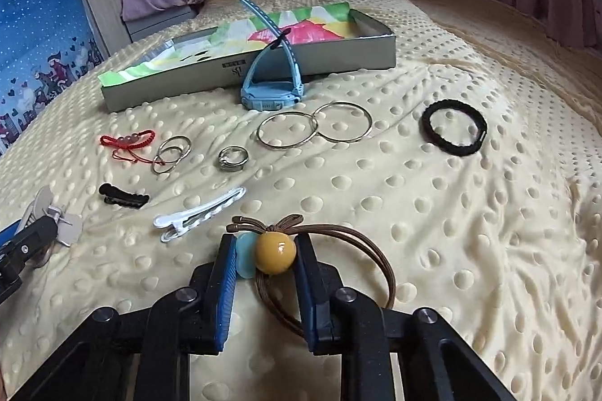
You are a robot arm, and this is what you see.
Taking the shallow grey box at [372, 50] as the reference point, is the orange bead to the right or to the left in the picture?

left

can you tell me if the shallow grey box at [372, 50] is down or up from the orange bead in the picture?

up

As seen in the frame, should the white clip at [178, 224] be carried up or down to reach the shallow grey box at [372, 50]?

up

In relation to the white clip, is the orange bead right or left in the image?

right

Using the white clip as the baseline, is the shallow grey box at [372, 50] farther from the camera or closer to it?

farther

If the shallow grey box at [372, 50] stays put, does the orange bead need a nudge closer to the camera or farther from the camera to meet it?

farther

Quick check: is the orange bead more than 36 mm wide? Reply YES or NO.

NO

